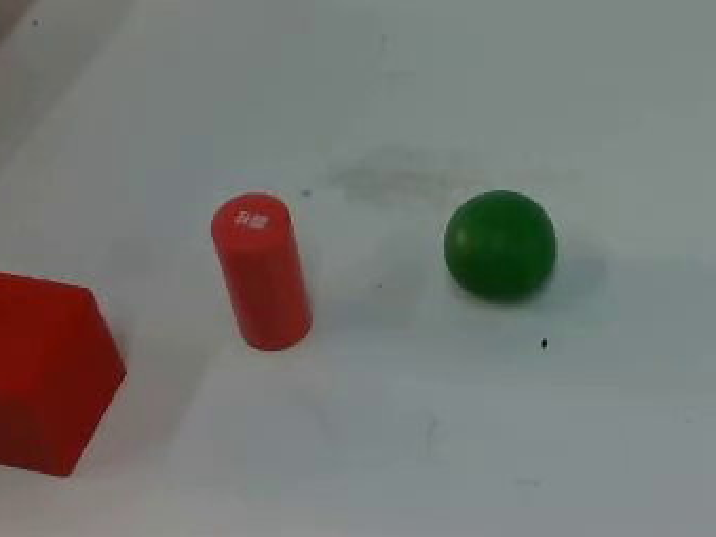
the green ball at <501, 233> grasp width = 4 centimeters
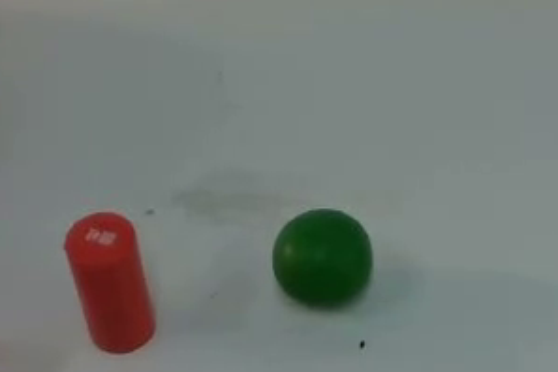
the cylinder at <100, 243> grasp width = 3 centimeters
